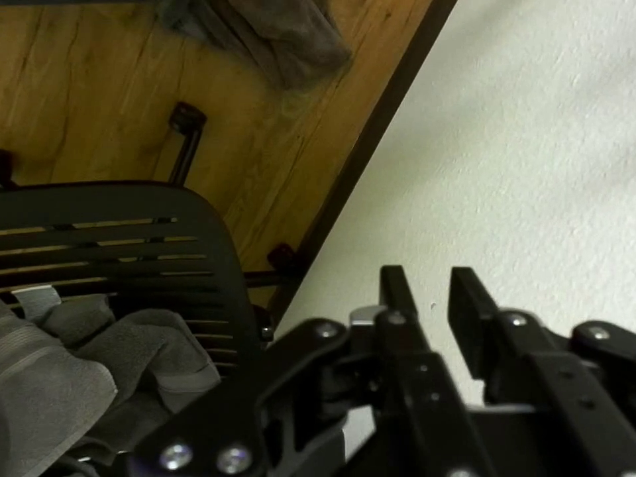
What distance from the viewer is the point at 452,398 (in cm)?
8.8

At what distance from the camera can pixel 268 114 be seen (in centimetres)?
110.3

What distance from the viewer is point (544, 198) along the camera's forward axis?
1.717 ft

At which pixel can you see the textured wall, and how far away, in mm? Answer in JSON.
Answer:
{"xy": [584, 166], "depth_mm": 489}

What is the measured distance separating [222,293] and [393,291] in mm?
544

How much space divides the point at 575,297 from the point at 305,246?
84.7 cm

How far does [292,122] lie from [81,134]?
1.468 feet

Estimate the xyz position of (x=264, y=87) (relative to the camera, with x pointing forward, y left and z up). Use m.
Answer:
(1.078, 0.116, 0.331)

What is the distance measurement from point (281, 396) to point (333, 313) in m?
0.830

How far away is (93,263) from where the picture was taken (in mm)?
626

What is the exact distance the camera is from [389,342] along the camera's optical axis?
0.374 ft

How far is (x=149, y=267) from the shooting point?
25.15 inches

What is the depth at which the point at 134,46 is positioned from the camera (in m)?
1.001

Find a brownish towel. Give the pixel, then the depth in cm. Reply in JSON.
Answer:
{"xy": [293, 40], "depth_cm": 101.3}

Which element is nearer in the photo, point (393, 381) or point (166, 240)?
point (393, 381)

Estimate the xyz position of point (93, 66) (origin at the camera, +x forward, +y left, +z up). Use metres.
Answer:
(1.006, 0.449, 0.345)

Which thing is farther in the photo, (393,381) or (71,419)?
(71,419)

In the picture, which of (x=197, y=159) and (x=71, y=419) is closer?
(x=71, y=419)

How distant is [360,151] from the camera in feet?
3.741
